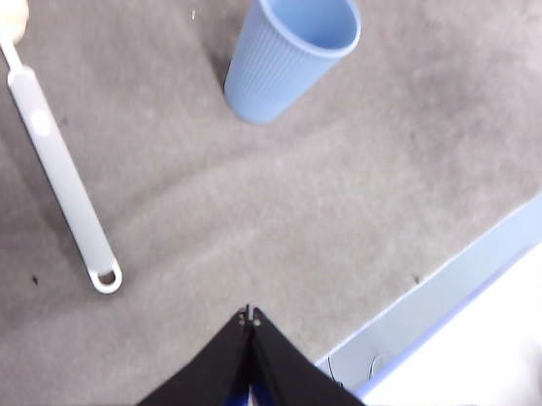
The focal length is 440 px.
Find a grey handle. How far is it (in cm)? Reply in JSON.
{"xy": [31, 102], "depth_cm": 30.7}
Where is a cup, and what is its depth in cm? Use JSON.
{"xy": [292, 39], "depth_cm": 29.6}
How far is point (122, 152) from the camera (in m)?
0.34
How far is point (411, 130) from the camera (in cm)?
48.6
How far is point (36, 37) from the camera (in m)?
0.35
